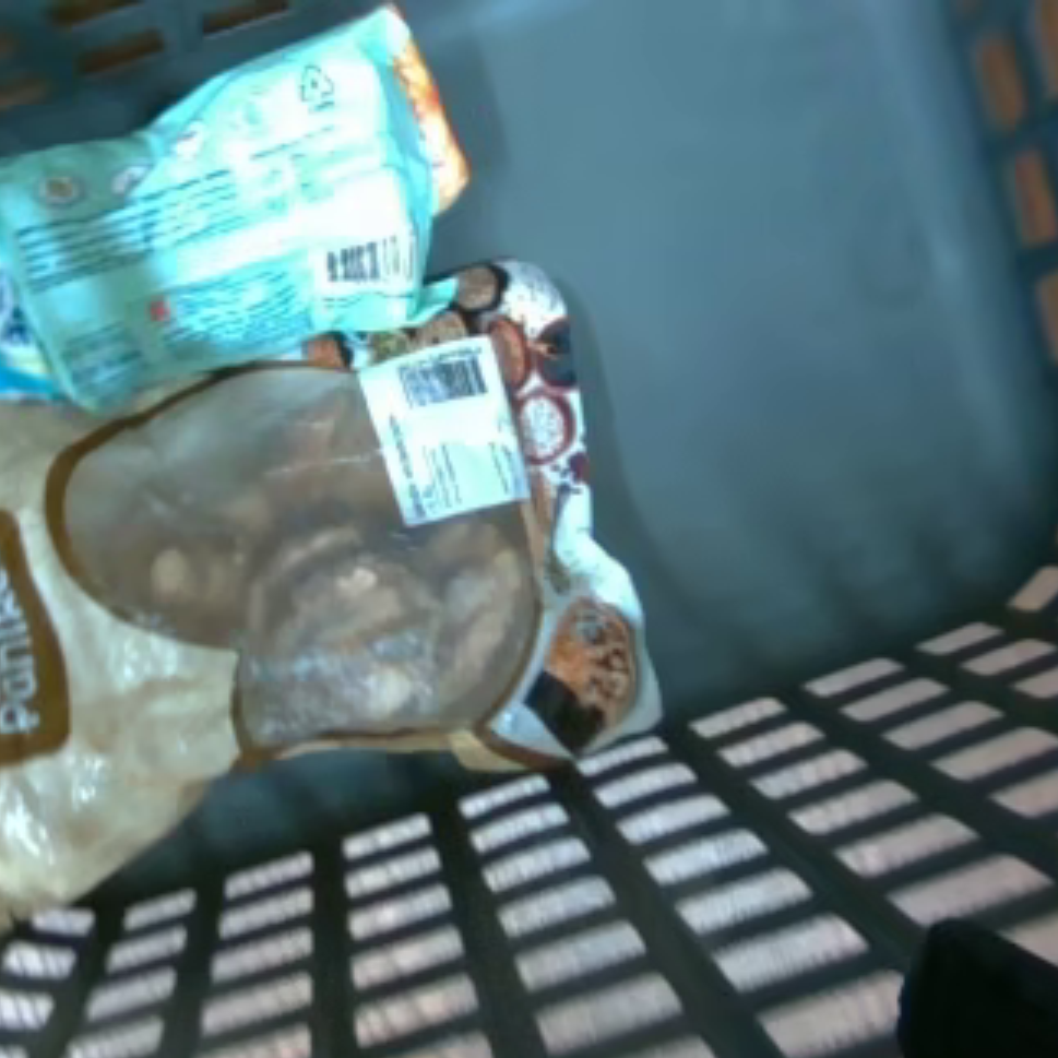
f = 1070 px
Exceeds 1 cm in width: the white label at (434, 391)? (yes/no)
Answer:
Yes
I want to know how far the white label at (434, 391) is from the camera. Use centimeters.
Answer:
Its depth is about 29.6 cm.
